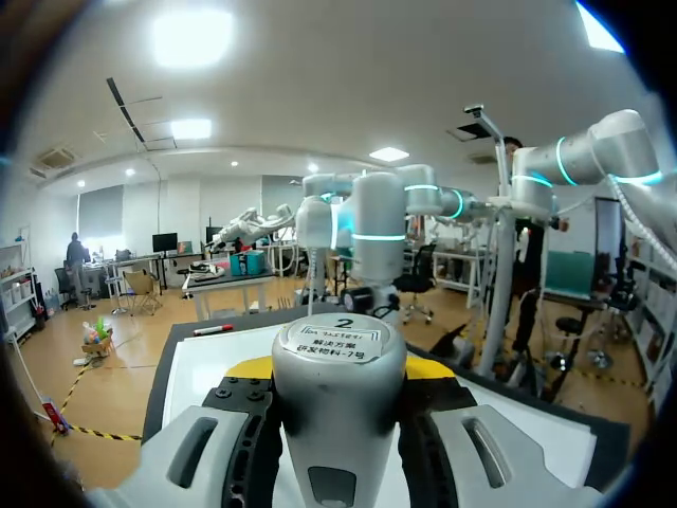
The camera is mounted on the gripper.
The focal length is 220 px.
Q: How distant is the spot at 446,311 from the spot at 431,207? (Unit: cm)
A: 238.9 centimetres
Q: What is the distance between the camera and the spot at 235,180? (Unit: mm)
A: 4414 millimetres
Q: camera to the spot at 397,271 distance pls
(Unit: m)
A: 0.400 metres
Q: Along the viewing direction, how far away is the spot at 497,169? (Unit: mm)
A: 3501 millimetres
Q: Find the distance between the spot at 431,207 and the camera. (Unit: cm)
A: 73.1 centimetres
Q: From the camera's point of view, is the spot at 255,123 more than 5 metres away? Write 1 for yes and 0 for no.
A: 0
